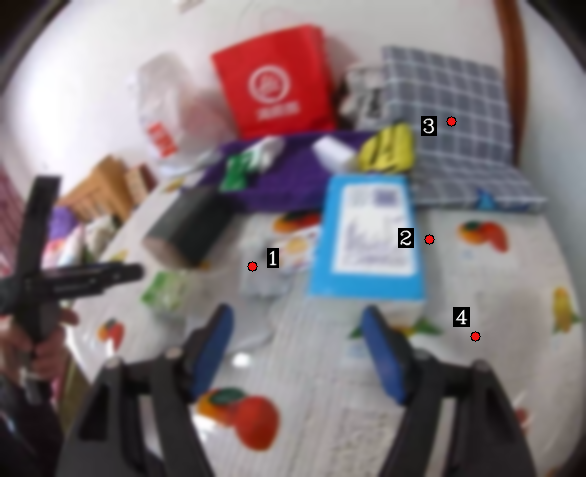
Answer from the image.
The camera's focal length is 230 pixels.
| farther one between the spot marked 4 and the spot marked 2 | The spot marked 2 |
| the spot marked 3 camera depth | 11 in |
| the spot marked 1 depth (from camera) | 11 in |
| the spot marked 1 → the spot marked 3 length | 16 in |
